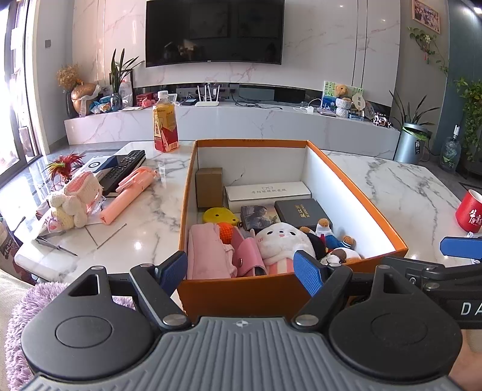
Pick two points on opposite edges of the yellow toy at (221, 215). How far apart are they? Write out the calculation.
Actual size ≈ 5.4 cm
Endpoints: (203, 214), (236, 217)
Size in the image = √((236 - 203)² + (217 - 214)²) = 33 px
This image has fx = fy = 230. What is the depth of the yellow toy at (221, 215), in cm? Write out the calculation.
Distance = focal length · actual size / size in the image = 230 · 5.4 / 33 = 37.6 cm
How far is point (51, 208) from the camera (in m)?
0.300
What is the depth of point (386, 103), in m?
1.745
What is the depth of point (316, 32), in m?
1.472
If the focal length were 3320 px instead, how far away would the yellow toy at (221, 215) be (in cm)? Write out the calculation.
Distance = focal length · actual size / size in the image = 3320 · 5.4 / 33 = 543.3 cm
